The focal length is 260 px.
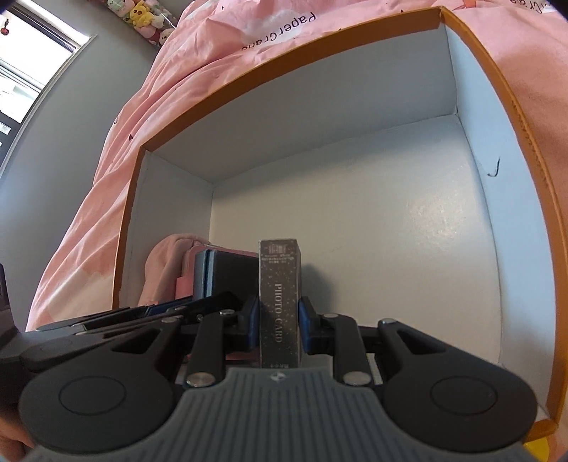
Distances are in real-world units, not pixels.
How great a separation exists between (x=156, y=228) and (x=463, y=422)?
10.76 inches

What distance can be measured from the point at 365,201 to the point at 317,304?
9.5 centimetres

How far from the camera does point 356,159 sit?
0.751ft

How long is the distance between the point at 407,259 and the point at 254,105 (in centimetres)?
17.0

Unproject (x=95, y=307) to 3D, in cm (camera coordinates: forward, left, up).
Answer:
(24.1, 20.8, -7.6)

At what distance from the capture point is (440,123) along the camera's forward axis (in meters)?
0.19

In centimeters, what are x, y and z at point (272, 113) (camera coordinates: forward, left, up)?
(20.4, 0.6, 10.5)

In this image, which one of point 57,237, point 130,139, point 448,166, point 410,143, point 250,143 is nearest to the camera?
point 448,166

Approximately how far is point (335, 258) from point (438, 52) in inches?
7.17

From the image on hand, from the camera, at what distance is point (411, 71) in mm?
144

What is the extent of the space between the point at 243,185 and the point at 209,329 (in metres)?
0.23

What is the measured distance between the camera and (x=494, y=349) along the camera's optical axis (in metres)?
0.13

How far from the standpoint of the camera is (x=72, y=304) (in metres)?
0.24

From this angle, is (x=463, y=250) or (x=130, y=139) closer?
(x=463, y=250)

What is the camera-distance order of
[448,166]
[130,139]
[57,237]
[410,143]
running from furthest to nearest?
[57,237], [130,139], [410,143], [448,166]

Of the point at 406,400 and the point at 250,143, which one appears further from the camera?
the point at 250,143

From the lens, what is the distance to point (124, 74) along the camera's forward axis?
1.29 m

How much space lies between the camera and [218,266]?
0.18 m

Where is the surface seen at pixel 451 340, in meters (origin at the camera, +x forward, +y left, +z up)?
(0.150, -0.122, -0.071)

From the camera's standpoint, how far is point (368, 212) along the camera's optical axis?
21.3cm

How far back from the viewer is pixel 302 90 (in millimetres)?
178

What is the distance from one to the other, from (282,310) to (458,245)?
13.9cm

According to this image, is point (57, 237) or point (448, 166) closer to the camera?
point (448, 166)
